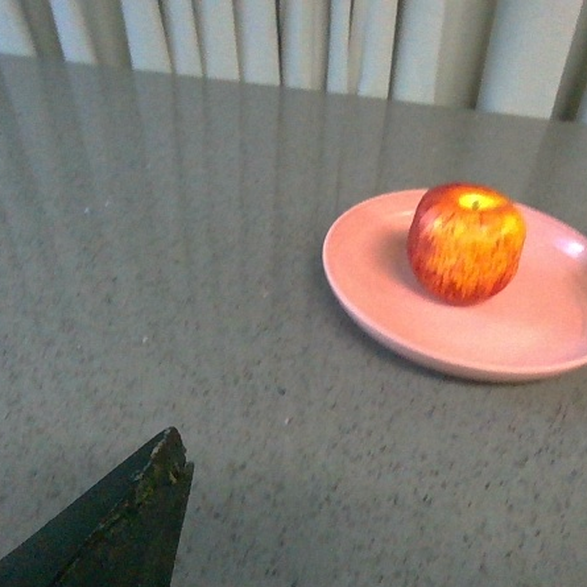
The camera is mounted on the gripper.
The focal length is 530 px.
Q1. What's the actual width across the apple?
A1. 67 millimeters

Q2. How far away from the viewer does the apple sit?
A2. 295 millimeters

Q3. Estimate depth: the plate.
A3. 336 millimeters

